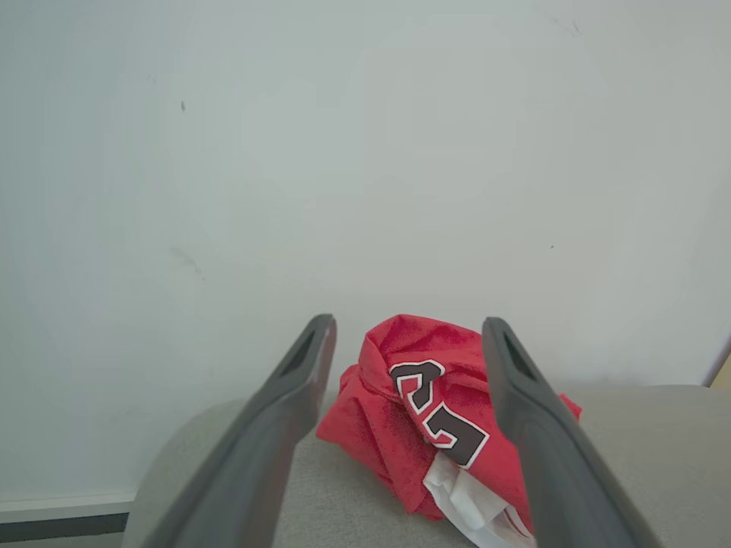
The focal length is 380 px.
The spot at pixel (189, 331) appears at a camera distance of 48.9 cm.
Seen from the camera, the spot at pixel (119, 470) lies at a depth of 53.0 cm.
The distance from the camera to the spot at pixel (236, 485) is 6.1 cm.
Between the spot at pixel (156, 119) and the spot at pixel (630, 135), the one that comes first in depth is the spot at pixel (156, 119).
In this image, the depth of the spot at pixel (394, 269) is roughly 53.5 cm.
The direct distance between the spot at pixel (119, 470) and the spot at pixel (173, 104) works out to 48.7 cm.
